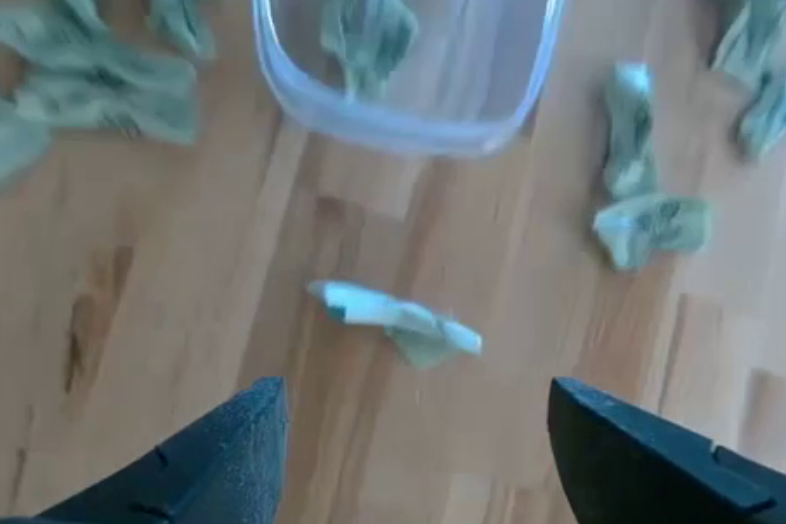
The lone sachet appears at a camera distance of 19.5 cm.
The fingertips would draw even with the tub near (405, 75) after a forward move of 13.7 cm.
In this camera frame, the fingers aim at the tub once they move up.
